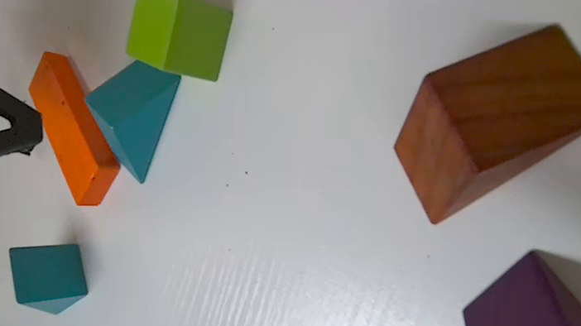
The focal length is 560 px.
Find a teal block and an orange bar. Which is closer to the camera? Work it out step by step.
Teal block: at (132, 103), depth ≈ 25.7 cm
Orange bar: at (88, 161), depth ≈ 29.4 cm
Compare the depths: 25.7 < 29.4
Answer: teal block
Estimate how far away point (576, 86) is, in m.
0.14
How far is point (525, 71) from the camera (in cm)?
14.6
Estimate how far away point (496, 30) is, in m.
0.17
